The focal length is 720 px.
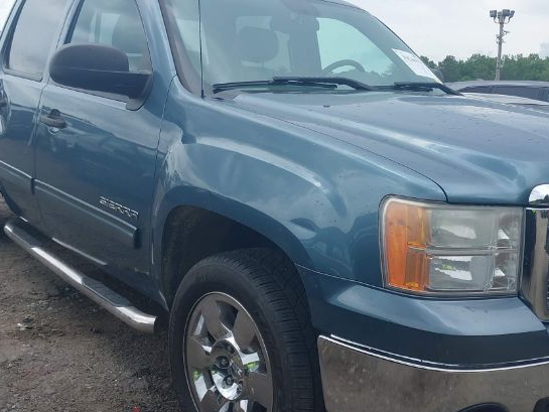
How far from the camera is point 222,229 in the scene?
276 centimetres

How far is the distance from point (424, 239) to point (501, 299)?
11.4 inches

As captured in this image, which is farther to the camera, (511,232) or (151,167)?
(151,167)

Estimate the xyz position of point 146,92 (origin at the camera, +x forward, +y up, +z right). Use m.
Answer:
(3.02, 0.47, -0.53)

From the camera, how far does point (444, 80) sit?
4327 millimetres

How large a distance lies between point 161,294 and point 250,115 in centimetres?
95

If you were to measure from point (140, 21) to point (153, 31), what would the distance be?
18 centimetres

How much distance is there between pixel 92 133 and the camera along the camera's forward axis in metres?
3.31

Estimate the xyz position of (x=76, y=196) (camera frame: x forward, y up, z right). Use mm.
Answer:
(3479, 43, -951)

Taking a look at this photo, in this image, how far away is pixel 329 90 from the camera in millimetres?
3151

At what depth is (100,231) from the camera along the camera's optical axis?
334 cm

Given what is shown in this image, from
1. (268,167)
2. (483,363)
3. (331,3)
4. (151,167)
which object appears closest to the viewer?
(483,363)

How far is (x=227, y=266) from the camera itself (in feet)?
8.08

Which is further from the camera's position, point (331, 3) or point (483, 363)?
point (331, 3)

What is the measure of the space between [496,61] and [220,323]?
120 ft

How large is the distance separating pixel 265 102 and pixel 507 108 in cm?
111

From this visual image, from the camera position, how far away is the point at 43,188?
151 inches

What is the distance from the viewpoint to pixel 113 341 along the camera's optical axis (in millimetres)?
3826

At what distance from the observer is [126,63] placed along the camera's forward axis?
2.99 meters

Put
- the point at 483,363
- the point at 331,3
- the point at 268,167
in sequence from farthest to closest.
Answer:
the point at 331,3 > the point at 268,167 > the point at 483,363

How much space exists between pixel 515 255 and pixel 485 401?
1.38 ft

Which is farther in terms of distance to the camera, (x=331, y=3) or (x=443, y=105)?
(x=331, y=3)

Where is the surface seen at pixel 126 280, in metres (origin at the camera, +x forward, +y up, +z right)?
(3.38, -0.35, -0.69)
